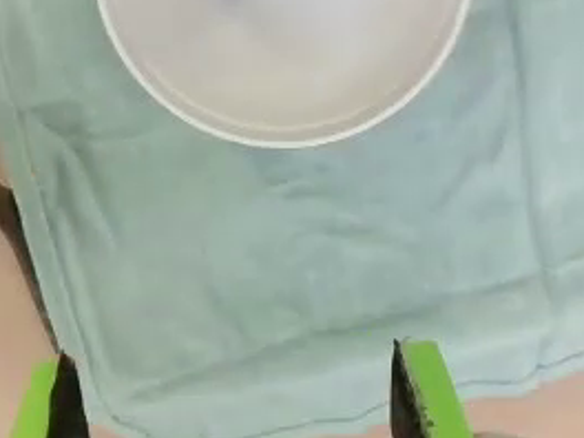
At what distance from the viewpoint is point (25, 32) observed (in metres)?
0.284

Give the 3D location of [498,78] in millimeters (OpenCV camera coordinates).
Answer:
(80, -54, 300)

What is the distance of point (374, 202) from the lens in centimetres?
32.0

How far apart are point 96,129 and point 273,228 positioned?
3.17 inches

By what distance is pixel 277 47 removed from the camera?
286mm

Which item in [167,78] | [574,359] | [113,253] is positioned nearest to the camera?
[167,78]

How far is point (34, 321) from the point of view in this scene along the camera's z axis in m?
0.344

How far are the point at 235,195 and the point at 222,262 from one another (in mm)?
30

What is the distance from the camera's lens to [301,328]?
332 millimetres

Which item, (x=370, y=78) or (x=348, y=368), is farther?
(x=348, y=368)

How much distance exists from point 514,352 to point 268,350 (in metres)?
0.116

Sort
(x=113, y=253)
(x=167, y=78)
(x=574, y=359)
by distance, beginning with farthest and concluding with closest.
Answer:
(x=574, y=359)
(x=113, y=253)
(x=167, y=78)

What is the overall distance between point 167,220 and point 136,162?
27mm

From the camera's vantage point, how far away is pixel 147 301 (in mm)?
332

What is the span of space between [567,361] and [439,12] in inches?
7.59

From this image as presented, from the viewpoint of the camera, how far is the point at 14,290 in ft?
1.103

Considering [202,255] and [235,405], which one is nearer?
[202,255]

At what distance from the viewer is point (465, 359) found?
356 millimetres

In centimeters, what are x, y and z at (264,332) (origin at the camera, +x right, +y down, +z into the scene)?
(-1.1, 4.7, 33.1)

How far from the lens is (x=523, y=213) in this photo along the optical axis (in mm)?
324

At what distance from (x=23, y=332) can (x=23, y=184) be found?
0.267 feet

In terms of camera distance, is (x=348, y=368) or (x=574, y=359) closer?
(x=348, y=368)

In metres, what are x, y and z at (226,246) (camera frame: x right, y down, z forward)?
(-0.026, 0.011, 0.326)
